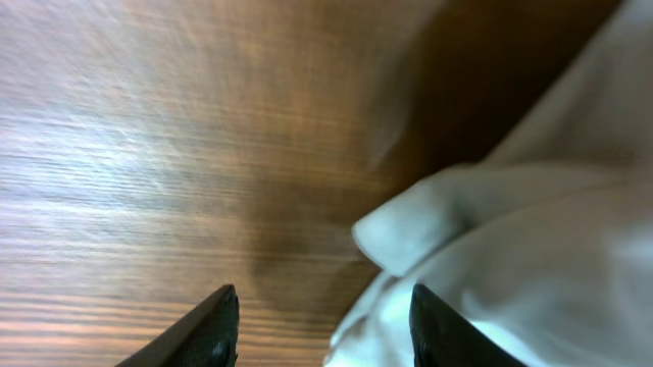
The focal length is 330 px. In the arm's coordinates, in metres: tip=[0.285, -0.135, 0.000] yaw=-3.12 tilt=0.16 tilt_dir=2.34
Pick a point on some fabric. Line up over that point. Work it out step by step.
Fabric: pixel (517, 230)
Spot straight below the gripper: (319, 264)
Offset right in the picture ~ 0.054 m
Offset up in the picture ~ 0.020 m
Picture right, in the arm's axes = (cos(yaw), sin(yaw)) = (cos(-3.12), sin(-3.12)) = (-1.000, -0.022)
Picture up, in the arm's axes = (-sin(yaw), cos(yaw)) = (0.022, -1.000)
Move = offset right * picture right + offset up * picture up = 0.054 * (-1.000, -0.022) + 0.020 * (0.022, -1.000) = (-0.054, -0.021) m
New position = tip + move = (0.285, -0.135) + (-0.054, -0.021) = (0.231, -0.156) m
Length of the move = sqrt((-0.054)**2 + (-0.021)**2) = 0.058 m
Lined up before moving (within 0.02 m)? 0.058 >= 0.02, so no
